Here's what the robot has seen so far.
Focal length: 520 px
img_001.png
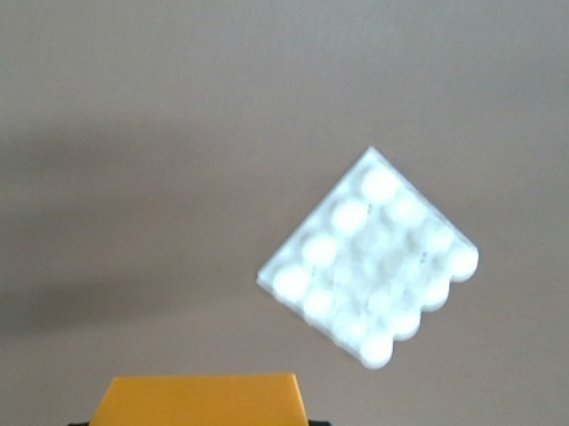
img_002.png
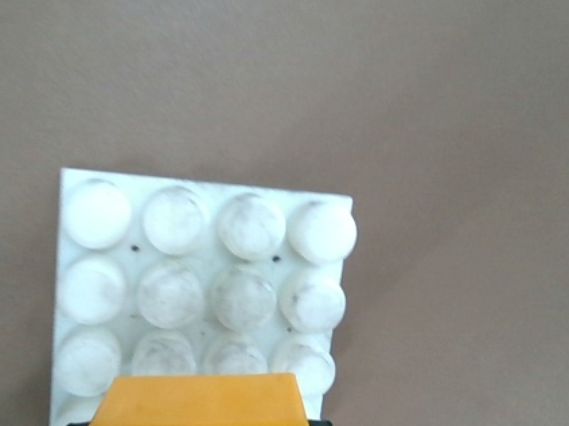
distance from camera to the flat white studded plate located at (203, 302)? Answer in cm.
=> Seen from the camera, the flat white studded plate located at (203, 302) lies at a depth of 22.5 cm.
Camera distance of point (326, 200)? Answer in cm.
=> From the lens, point (326, 200) is about 23.6 cm away.
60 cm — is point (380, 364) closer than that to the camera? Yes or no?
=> Yes
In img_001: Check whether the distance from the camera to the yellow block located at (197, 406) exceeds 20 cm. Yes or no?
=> No
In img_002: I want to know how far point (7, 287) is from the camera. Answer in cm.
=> Point (7, 287) has a depth from the camera of 21.2 cm.
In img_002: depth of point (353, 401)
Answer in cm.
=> The camera's distance to point (353, 401) comes out to 26.0 cm.
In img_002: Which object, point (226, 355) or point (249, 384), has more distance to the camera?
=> Out of point (226, 355) and point (249, 384), the one further from the camera is point (226, 355).
